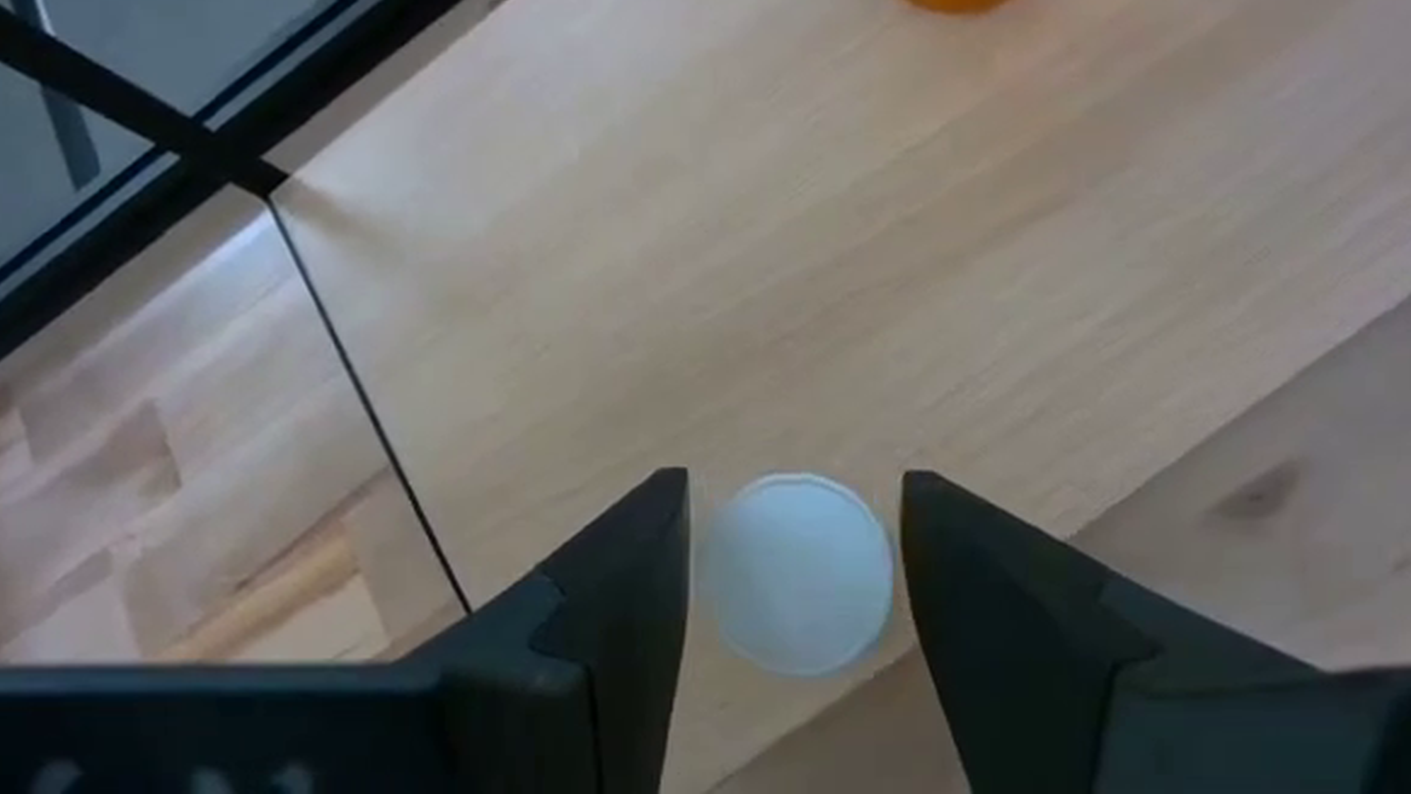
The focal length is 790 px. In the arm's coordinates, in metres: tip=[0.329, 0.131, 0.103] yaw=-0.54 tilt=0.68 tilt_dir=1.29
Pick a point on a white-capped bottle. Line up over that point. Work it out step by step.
White-capped bottle: at (795, 570)
Where the gripper would land: (798, 502)
Error right in the image: about 0.000 m
Error up in the image: about -0.009 m
Image right, in the arm's axes = (cos(yaw), sin(yaw)) = (cos(-0.54), sin(-0.54)) = (0.858, -0.514)
Image up, in the arm's axes = (-sin(yaw), cos(yaw)) = (0.514, 0.858)
Move = error right * image right + error up * image up = 0.000 * (0.858, -0.514) + (-0.009) * (0.514, 0.858) = (-0.005, -0.008) m
Goal = tip + move = (0.329, 0.131) + (-0.005, -0.008) = (0.324, 0.123) m
Length of the move = sqrt((-0.005)^2 + (-0.008)^2) = 0.009 m
Already lined up (within 0.02 m)? 0.009 < 0.02, so yes
